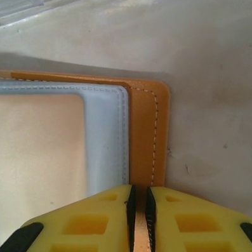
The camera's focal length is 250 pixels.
Gripper needs to face the orange wallet at pixel 145,131. What's the shift across and up/down? Answer in a sentence.
Aligning the claw with the orange wallet at pixel 145,131 in the tool frame takes 1 mm right and 27 mm up.
Along the viewing direction, how far away is the orange wallet at pixel 145,131? Answer in a sentence.
Along the camera's viewing axis, the orange wallet at pixel 145,131 is 84 mm out.
